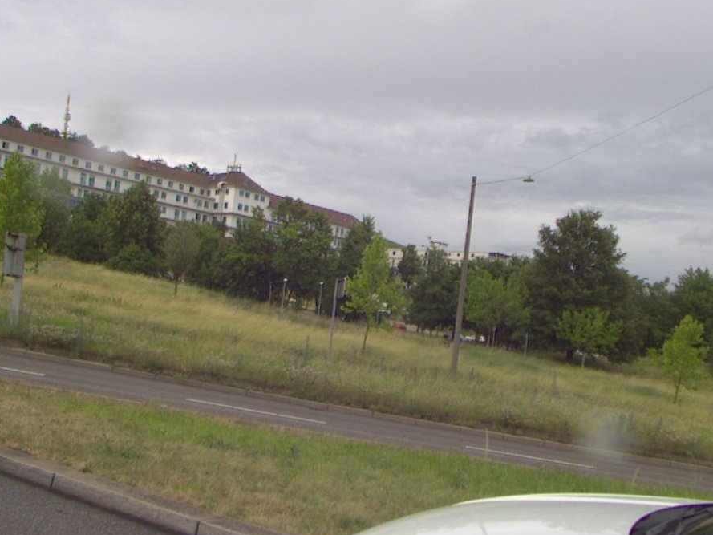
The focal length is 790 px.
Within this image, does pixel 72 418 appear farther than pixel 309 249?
No

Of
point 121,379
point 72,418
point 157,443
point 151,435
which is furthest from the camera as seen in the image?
point 121,379

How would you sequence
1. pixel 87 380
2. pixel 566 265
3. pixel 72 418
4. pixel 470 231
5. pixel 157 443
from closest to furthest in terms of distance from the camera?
1. pixel 157 443
2. pixel 72 418
3. pixel 87 380
4. pixel 470 231
5. pixel 566 265

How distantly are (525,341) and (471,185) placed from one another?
35.3 meters

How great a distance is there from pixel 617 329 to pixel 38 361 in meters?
58.5

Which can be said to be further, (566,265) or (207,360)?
(566,265)

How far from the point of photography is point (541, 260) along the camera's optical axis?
78.1m

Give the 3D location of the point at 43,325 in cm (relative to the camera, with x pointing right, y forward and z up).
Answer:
(-865, 2175, -154)

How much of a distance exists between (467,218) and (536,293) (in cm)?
3532

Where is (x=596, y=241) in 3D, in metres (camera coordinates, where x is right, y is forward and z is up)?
(24.02, 79.93, 2.39)

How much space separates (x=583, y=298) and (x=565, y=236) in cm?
628

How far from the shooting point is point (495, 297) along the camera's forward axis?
68.3 metres

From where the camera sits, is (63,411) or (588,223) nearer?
(63,411)

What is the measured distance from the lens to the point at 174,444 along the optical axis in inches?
358

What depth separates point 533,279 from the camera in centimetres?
7617

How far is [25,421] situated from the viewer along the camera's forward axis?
876 centimetres

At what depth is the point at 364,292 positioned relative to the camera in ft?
153

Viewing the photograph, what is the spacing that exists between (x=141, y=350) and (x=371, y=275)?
26817mm

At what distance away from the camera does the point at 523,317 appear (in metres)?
67.1

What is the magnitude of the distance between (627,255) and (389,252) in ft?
130

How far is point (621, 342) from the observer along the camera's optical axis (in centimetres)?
7454

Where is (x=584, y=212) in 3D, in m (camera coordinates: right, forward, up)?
(22.09, 77.60, 5.09)

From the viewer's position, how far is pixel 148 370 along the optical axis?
2033 centimetres
